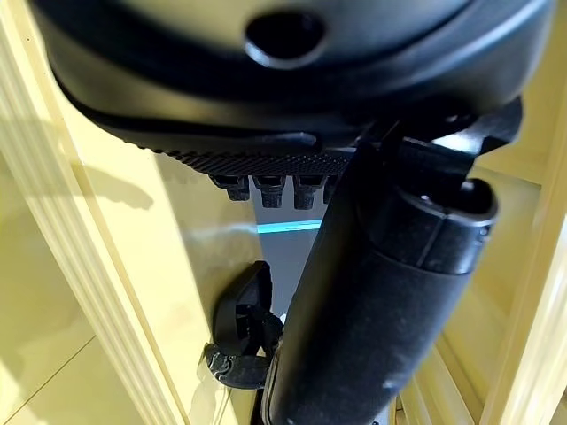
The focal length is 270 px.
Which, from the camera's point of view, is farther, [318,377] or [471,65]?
[318,377]

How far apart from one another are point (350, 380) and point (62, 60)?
0.11 metres

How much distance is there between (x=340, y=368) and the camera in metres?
0.08

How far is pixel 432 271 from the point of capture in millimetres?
61

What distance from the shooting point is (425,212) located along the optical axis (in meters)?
0.06

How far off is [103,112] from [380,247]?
0.08m

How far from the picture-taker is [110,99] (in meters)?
0.06

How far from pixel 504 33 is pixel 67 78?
3.46 inches

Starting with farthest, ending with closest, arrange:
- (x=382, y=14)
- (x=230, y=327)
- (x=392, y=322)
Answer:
(x=230, y=327)
(x=392, y=322)
(x=382, y=14)

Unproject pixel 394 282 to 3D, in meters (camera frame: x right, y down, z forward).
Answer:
(0.023, 0.014, 0.063)

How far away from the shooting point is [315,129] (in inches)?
2.43

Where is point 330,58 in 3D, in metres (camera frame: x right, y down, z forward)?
(0.006, -0.030, 0.049)

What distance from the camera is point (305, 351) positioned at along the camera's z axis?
0.08 meters

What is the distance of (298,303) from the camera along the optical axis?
9.0 cm

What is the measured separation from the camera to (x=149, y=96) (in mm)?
60

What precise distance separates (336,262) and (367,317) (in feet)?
0.05

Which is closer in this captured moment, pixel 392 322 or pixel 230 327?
pixel 392 322

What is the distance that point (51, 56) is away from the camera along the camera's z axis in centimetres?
5.6

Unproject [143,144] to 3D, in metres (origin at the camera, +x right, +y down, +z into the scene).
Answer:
(-0.043, -0.022, 0.076)

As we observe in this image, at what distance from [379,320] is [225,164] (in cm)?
6.6

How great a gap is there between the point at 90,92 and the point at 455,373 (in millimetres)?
455

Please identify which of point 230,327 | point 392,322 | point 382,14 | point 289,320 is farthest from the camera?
point 230,327

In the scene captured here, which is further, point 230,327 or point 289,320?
point 230,327
